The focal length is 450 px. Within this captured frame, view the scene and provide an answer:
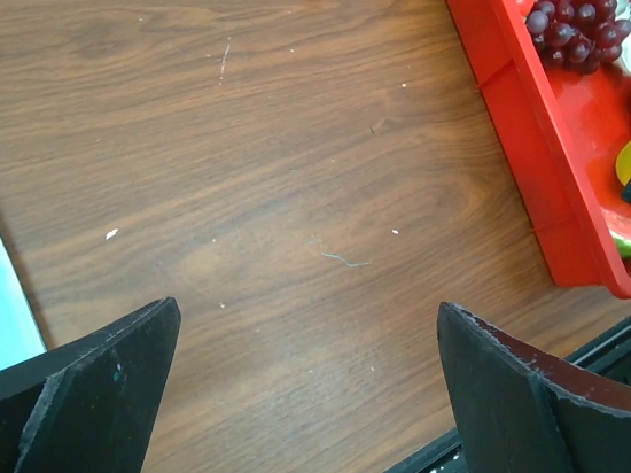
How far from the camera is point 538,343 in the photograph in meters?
0.387

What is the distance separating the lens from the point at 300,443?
0.307m

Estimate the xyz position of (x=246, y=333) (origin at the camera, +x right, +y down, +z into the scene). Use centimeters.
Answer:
(-4.8, 6.8, 31.4)

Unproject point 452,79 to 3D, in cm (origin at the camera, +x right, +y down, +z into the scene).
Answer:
(13.2, -15.1, 42.5)

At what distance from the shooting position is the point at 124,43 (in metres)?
0.335

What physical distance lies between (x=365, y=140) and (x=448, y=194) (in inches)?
3.47

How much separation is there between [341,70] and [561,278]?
0.885ft

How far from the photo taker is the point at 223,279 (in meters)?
0.317

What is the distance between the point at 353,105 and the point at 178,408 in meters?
0.271

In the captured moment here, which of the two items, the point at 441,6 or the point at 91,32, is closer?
the point at 91,32

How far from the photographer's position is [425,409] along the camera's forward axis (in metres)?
0.341

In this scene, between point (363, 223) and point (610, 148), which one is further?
point (610, 148)

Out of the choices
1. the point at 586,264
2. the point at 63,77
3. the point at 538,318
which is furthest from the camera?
the point at 538,318

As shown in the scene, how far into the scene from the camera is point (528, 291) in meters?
0.396

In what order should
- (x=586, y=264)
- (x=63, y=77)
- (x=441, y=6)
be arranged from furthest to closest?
(x=441, y=6), (x=586, y=264), (x=63, y=77)

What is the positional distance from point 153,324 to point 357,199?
0.256 meters

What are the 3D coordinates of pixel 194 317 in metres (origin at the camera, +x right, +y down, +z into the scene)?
(-0.082, 0.055, 0.306)

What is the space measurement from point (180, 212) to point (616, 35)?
43.4 cm

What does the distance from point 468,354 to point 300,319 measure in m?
0.221

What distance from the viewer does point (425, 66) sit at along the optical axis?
16.46 inches

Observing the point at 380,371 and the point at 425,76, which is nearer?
the point at 380,371

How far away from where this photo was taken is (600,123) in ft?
1.551

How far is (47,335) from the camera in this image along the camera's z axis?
27.8 cm
